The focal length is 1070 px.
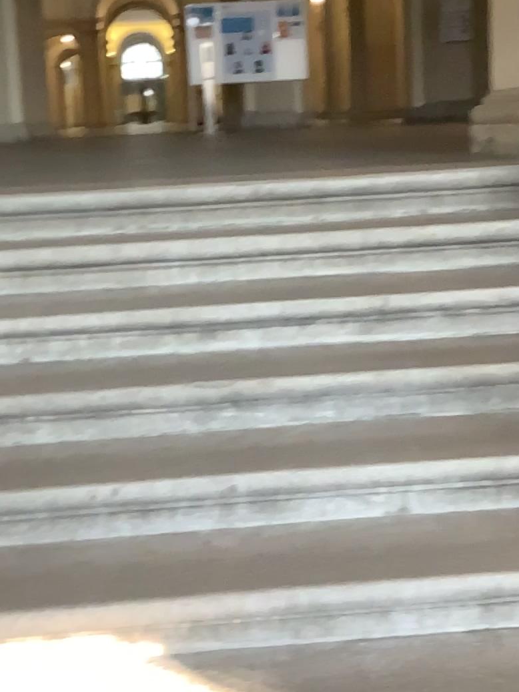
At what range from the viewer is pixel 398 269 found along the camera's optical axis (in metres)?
3.31

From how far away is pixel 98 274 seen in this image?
331 cm

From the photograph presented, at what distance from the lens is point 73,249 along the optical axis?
3.41 metres

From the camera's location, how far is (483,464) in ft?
8.75

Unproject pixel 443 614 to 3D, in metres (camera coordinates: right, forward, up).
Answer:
(0.39, 2.33, -0.56)

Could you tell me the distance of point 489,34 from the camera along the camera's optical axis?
4.73 metres

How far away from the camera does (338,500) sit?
2566 millimetres

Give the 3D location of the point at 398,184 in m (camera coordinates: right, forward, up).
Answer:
(0.47, 3.56, 0.54)

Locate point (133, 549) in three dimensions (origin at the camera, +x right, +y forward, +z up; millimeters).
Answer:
(-280, 2417, -449)

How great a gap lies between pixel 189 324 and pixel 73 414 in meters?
0.48

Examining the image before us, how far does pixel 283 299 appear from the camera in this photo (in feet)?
10.5

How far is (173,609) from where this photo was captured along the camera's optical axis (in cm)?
229

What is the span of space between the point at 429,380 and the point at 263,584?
2.79ft

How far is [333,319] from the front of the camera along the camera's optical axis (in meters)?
3.11
